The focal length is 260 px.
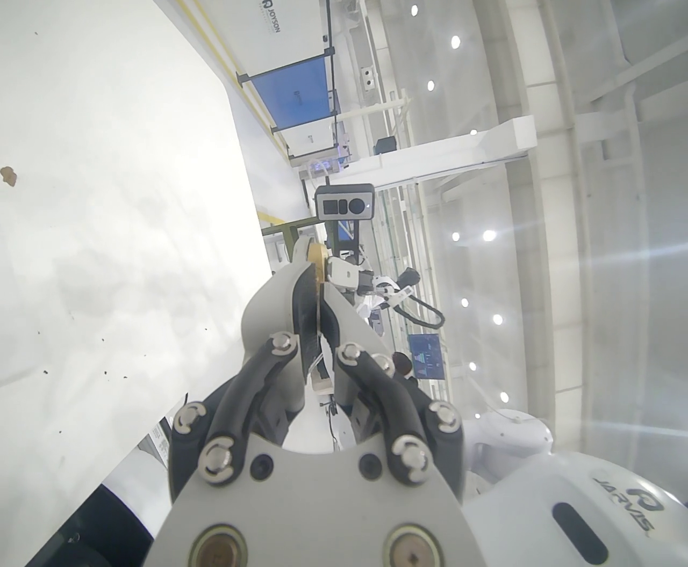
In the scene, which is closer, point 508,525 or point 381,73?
point 508,525

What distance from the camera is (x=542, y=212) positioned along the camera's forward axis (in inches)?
120.21

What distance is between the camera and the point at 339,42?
3.94 metres

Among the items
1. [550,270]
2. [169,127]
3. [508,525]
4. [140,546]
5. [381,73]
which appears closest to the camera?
[508,525]

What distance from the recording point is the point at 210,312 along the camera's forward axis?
15.67 inches

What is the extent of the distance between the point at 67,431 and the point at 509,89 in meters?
4.69

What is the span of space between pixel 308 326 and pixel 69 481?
219 mm

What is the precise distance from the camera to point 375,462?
6.2 centimetres

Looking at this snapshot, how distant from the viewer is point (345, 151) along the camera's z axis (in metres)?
4.98

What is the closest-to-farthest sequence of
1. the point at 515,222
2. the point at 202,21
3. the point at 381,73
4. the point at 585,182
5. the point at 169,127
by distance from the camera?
the point at 169,127, the point at 202,21, the point at 585,182, the point at 515,222, the point at 381,73

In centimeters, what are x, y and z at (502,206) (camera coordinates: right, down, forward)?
(267.9, -120.7, 376.7)

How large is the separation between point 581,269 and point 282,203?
164.25 inches

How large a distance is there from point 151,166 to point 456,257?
205.84 inches

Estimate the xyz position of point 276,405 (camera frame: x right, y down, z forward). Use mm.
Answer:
(-17, 41, 88)

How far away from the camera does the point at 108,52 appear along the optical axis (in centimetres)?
26.7

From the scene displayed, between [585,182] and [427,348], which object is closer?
[585,182]

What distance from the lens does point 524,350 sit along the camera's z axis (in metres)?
3.95

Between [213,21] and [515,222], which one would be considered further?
[515,222]

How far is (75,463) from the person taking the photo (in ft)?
0.56

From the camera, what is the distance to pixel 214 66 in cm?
225.0

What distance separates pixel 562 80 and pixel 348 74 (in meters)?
3.12

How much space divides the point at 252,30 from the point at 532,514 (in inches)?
138.78

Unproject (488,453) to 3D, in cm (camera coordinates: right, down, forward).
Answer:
(29.7, 30.5, 44.7)
